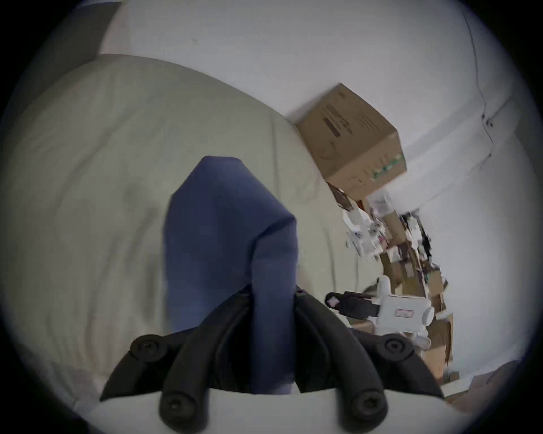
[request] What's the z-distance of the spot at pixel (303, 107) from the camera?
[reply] approximately 100.3 centimetres
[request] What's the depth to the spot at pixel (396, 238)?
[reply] approximately 134.9 centimetres
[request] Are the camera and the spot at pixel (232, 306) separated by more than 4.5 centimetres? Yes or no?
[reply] yes
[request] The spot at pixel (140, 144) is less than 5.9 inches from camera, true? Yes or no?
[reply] no
